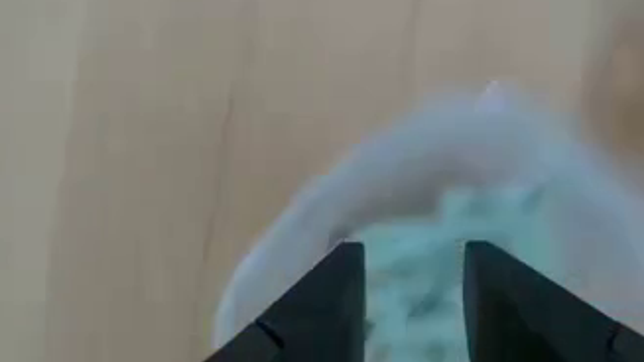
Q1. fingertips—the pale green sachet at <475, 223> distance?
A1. Roughly 6.6 centimeters

